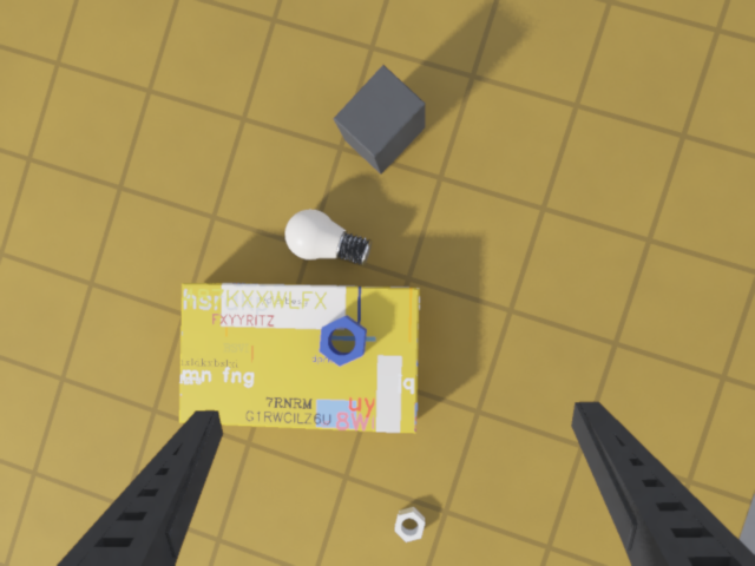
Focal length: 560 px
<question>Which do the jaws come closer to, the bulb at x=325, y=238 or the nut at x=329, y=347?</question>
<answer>nut</answer>
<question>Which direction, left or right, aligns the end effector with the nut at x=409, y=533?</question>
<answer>right</answer>
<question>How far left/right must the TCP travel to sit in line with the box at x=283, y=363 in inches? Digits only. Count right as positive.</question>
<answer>-1.9</answer>
